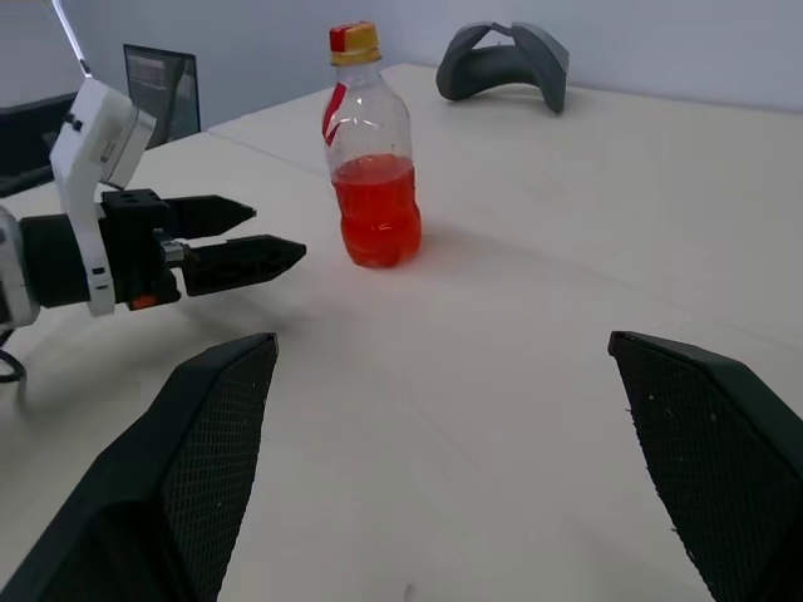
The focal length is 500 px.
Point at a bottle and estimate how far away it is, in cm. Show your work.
Position in the image: (366, 118)
Endpoints: (326, 152), (410, 138)
Apparent size = sqrt((410 - 326)**2 + (152 - 138)**2) = 85 px
Real size ~ 5.7 cm
Depth = focal length * real size / apparent size = 500 * 5.7 / 85 = 33.5 cm
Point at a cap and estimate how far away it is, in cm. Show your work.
Position in the image: (353, 43)
Endpoints: (330, 47), (378, 40)
Apparent size = sqrt((378 - 330)**2 + (47 - 40)**2) = 49 px
Real size ~ 2.7 cm
Depth = focal length * real size / apparent size = 500 * 2.7 / 49 = 27.6 cm
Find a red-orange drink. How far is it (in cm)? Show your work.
Position in the image: (374, 184)
Endpoints: (343, 216), (415, 206)
Apparent size = sqrt((415 - 343)**2 + (216 - 206)**2) = 73 px
Real size ~ 5.1 cm
Depth = focal length * real size / apparent size = 500 * 5.1 / 73 = 34.9 cm
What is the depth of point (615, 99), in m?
0.599
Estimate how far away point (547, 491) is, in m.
0.213
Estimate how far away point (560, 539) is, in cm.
19.4
